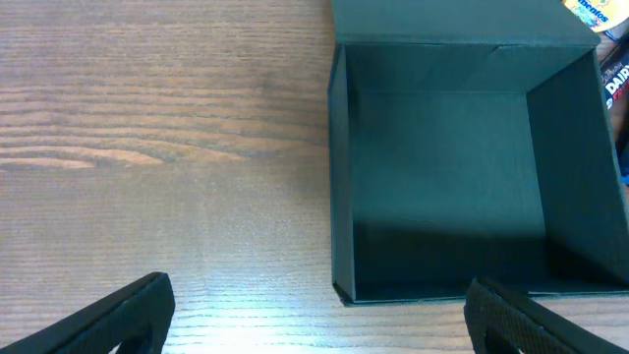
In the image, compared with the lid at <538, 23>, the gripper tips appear lower.
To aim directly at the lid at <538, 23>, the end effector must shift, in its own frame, up.
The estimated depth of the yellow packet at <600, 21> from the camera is 297 millimetres.
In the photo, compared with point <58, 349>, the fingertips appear higher.
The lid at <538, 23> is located 283 millimetres from the end effector's fingertips.
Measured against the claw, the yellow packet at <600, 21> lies right.
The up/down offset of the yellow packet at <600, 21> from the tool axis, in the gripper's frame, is 74 millimetres up.
